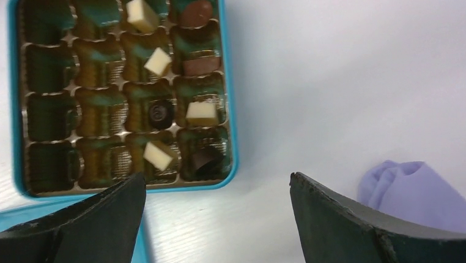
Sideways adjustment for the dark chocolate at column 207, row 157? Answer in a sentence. It comes to 0.9 centimetres to the left.
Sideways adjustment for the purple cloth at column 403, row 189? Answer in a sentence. It comes to 12.6 centimetres to the right.
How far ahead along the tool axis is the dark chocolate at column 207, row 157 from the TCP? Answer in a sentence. The dark chocolate at column 207, row 157 is 5.4 centimetres ahead.
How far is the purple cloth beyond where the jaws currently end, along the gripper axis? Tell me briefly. 0.9 centimetres forward.
